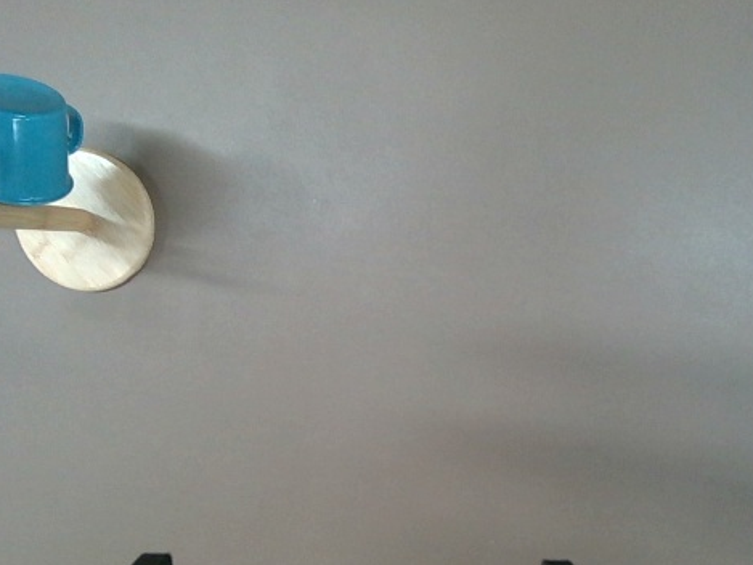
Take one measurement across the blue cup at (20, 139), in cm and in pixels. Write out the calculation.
Real size ≈ 8.8 cm
Edge pixels: (12, 202), (28, 80)
Size in the image = √((28 − 12)² + (202 − 80)²) = 123 px
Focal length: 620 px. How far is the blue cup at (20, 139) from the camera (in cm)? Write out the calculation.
Distance from the camera = focal length × real size ÷ size in the image = 620 × 8.8 ÷ 123 = 44.4 cm
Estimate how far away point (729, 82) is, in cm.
54.7
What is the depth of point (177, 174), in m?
0.577
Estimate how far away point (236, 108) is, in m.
0.565
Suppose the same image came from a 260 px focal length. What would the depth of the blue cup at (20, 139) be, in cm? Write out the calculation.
Distance from the camera = focal length × real size ÷ size in the image = 260 × 8.8 ÷ 123 = 18.6 cm
